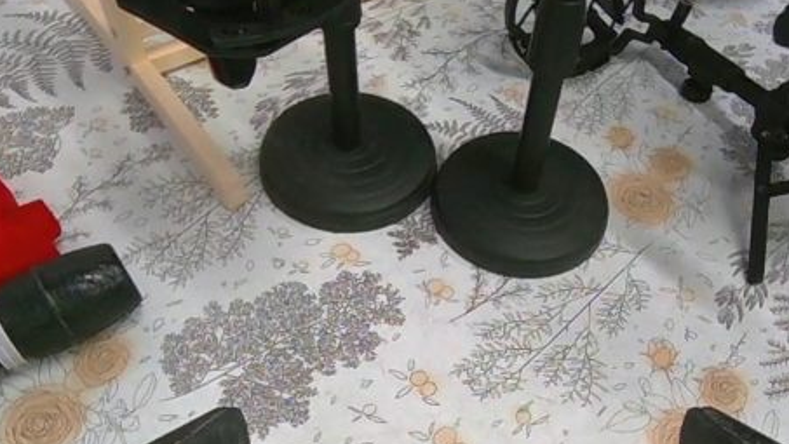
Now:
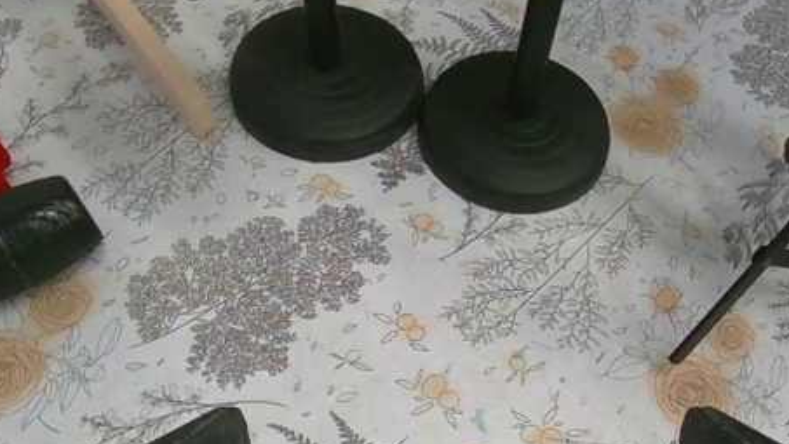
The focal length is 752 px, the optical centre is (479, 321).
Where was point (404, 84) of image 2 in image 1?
[419, 162]
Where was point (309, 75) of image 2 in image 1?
[332, 155]
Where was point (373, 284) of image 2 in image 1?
[389, 343]
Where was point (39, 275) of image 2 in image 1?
[83, 334]
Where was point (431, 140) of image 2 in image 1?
[442, 212]
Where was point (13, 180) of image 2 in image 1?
[62, 248]
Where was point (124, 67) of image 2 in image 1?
[165, 148]
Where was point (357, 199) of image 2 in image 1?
[375, 266]
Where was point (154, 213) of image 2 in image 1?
[188, 278]
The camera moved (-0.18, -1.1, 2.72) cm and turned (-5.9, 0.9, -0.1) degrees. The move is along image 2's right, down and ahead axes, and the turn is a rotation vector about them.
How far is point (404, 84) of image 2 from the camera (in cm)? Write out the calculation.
Same point in image 1: (419, 162)
Lens distortion: small
Without the rotation = (419, 162) rotated by (5.9, -0.9, 0.1) degrees = (406, 79)
Shift in y = 79 − 84 = -5 px, too small to triangulate
Depth ≈ 42.1 cm
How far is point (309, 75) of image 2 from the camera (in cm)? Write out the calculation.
Same point in image 1: (332, 155)
Lens distortion: small
Without the rotation = (332, 155) rotated by (5.9, -0.9, 0.1) degrees = (316, 71)
Shift in x = 316 − 309 = 7 px, too small to triangulate
Depth ≈ 41.2 cm
